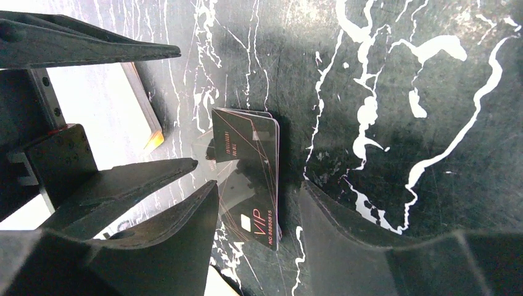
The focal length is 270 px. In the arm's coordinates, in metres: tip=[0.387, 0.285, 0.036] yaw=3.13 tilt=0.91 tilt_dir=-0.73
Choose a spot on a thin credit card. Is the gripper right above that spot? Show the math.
Thin credit card: at (244, 131)
Where the gripper would land: (271, 178)
Error right in the picture ≈ -0.020 m
Error up in the picture ≈ 0.026 m
Picture right, in the arm's axes = (cos(yaw), sin(yaw)) = (cos(3.13), sin(3.13)) = (-1.000, 0.012)
Picture up, in the arm's axes = (-sin(yaw), cos(yaw)) = (-0.012, -1.000)
Move = error right × picture right + error up × picture up = -0.020 × (-1.000, 0.012) + 0.026 × (-0.012, -1.000) = (0.020, -0.026) m
New position = tip + move = (0.387, 0.285) + (0.020, -0.026) = (0.407, 0.259) m
Distance to move = √(0.020² + (-0.026)²) = 0.033 m
Lined up (within 0.02 m)? 0.033 ≥ 0.02, so no
